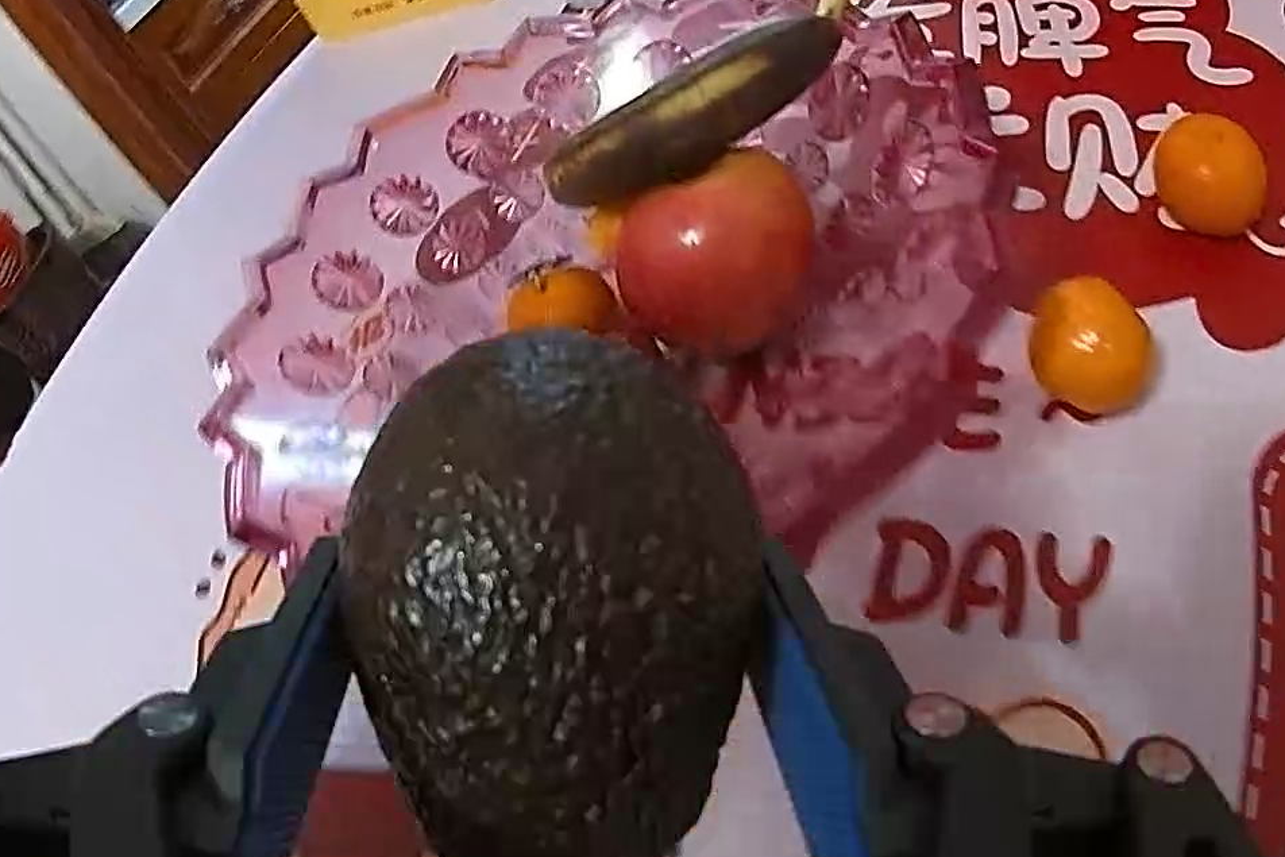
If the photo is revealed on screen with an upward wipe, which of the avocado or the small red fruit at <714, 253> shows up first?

the avocado

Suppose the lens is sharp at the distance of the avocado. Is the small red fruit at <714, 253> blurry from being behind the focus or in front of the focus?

behind the focus

